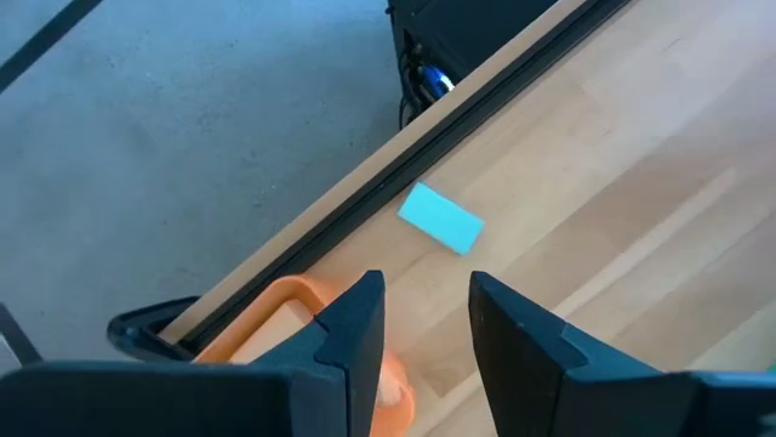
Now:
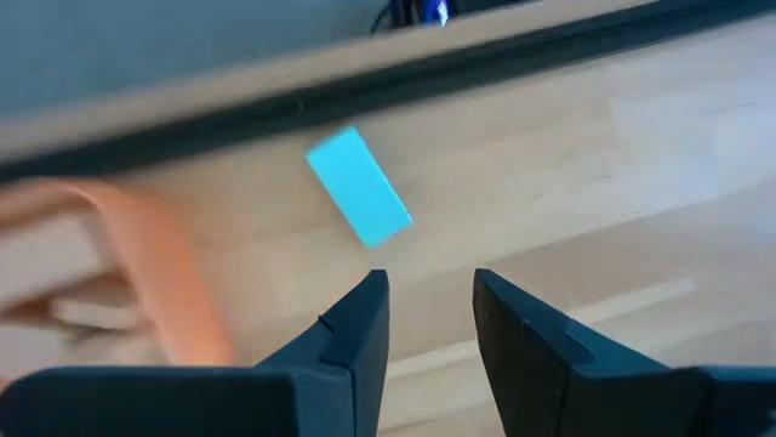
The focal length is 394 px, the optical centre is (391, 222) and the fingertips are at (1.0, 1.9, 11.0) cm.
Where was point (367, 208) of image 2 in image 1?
[450, 228]
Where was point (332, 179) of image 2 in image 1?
[421, 220]
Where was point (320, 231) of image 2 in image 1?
[429, 257]
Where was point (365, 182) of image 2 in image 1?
[442, 212]
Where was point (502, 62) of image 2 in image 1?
[493, 98]
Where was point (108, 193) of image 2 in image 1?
[311, 278]
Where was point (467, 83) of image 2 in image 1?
[478, 121]
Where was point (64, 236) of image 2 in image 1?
[286, 317]
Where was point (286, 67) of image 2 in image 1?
[364, 168]
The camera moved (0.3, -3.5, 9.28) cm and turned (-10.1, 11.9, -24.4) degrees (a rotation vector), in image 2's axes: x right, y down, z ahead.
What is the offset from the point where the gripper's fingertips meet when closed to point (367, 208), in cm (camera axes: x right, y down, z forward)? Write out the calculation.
Match in image 1: (450, 228)
Lens distortion: small
Without the rotation = (450, 228) rotated by (10.1, -11.9, 24.4) degrees = (377, 167)
Parallax in y = 167 - 208 = -41 px
Pixels from centre = 167 - 222 = -55 px
Depth = (focal length * move down - pixels from centre * move ahead) / parallax = (394 * (-3.5) - (-55) * 9.28) / (-41) = (-1379 - (-510.4)) / (-41) = -868.6 / (-41) = 21.2 cm
Right of the camera = (x - centre x) * depth / focal length = (367 - 391) * 21.2 / 394 = -1.3 cm
Down from the camera = (y - centre y) * depth / focal length = (208 - 222) * 21.2 / 394 = -0.8 cm
Offset = (right, down, depth) - fingertips = (-1.3, -0.8, 21.2) - (1.0, 1.9, 11.0) = (-2.3, -2.7, 10.2) cm
Between the fingers? no
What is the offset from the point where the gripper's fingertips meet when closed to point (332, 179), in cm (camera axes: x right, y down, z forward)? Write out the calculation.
Match in image 1: (421, 220)
Lens distortion: small
Without the rotation = (421, 220) rotated by (10.1, -11.9, 24.4) degrees = (354, 147)
Parallax in y = 147 - 179 = -32 px
Pixels from centre = 147 - 222 = -75 px
Depth = (focal length * move down - pixels from centre * move ahead) / parallax = (394 * (-3.5) - (-75) * 9.28) / (-32) = (-1379 - (-696)) / (-32) = -683 / (-32) = 21.3 cm
Right of the camera = (x - centre x) * depth / focal length = (332 - 391) * 21.3 / 394 = -3.2 cm
Down from the camera = (y - centre y) * depth / focal length = (179 - 222) * 21.3 / 394 = -2.3 cm
Offset = (right, down, depth) - fingertips = (-3.2, -2.3, 21.3) - (1.0, 1.9, 11.0) = (-4.2, -4.2, 10.3) cm
Between the fingers? no
